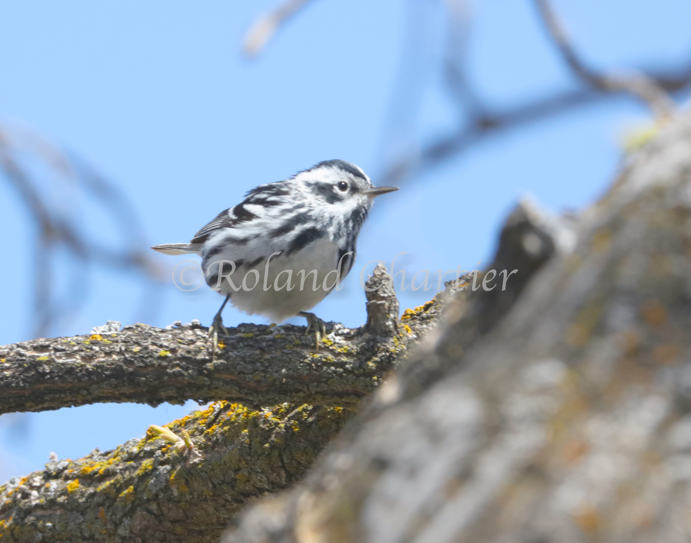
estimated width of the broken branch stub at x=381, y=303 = 1.2cm.
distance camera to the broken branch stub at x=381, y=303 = 39.7cm.
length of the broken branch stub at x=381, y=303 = 2.8cm.
